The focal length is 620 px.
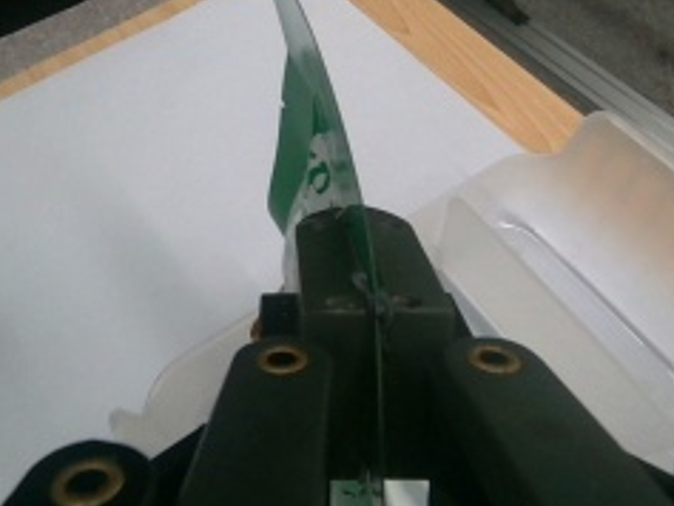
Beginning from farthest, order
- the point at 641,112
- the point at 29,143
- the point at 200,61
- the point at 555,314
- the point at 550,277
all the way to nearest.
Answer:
the point at 641,112
the point at 200,61
the point at 29,143
the point at 550,277
the point at 555,314

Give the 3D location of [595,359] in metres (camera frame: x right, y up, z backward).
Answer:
(0.101, -0.042, -0.252)

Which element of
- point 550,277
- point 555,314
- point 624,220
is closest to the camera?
point 555,314

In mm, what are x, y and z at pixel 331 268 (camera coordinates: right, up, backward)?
(-1, -2, -94)

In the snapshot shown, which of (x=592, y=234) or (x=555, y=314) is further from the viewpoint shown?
(x=592, y=234)

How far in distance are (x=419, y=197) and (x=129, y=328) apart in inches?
6.88

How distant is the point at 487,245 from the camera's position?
0.906ft

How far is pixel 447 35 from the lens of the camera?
443 mm

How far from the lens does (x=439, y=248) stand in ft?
0.974

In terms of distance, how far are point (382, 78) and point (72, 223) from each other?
0.213 meters

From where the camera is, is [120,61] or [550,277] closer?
[550,277]

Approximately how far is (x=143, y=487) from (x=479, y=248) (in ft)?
0.783

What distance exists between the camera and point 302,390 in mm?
67

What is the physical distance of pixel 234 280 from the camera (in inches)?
13.10

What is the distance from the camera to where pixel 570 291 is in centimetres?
31.8

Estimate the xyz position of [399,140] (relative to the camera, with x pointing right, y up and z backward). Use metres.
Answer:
(0.037, 0.068, -0.375)

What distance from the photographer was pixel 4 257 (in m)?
0.343

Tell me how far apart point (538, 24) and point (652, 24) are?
0.763ft

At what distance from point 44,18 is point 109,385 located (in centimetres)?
117.5

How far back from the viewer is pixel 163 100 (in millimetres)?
395

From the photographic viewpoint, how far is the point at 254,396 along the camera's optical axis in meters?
0.066

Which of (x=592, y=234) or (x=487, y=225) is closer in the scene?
(x=487, y=225)

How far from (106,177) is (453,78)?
0.784ft
